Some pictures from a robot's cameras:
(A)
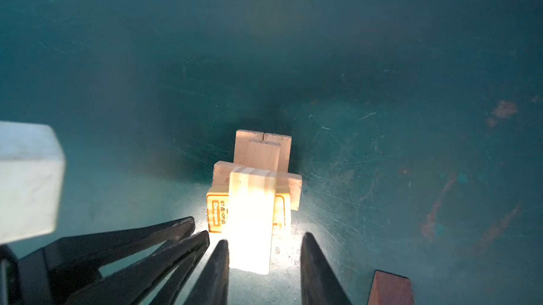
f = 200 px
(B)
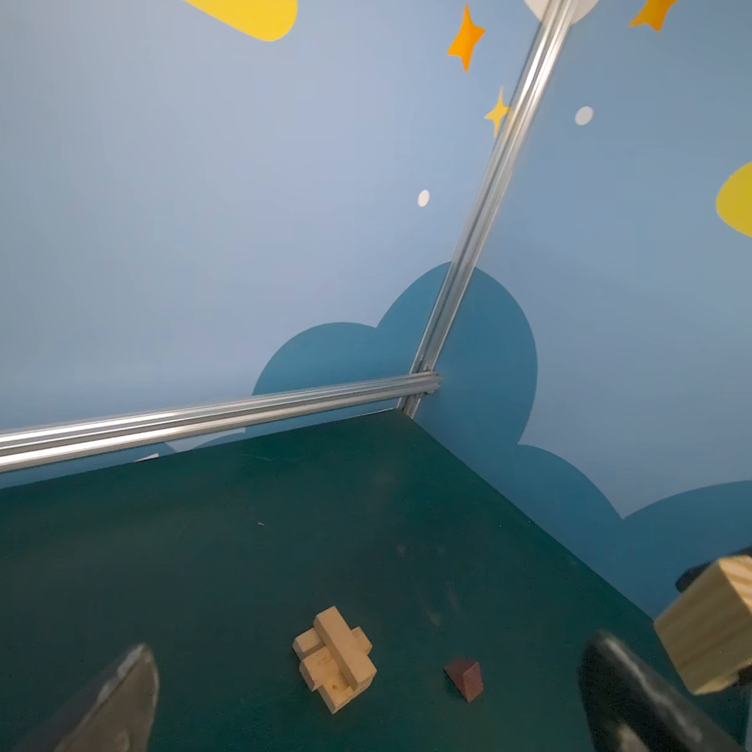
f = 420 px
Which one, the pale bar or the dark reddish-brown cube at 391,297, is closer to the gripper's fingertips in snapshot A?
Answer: The pale bar.
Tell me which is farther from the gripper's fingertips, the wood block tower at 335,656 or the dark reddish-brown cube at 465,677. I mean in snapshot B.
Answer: The dark reddish-brown cube.
